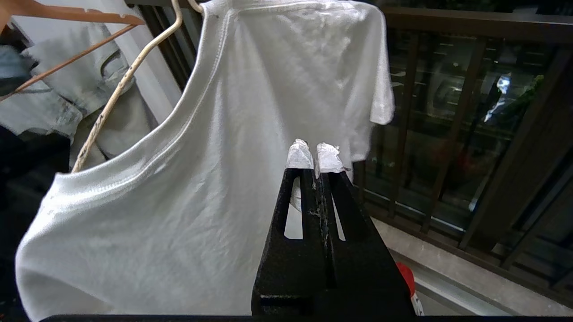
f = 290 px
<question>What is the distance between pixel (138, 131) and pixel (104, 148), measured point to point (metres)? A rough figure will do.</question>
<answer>0.12 m</answer>
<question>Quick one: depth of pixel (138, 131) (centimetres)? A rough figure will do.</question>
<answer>106 cm</answer>
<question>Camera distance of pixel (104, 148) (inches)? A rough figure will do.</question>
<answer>39 in</answer>
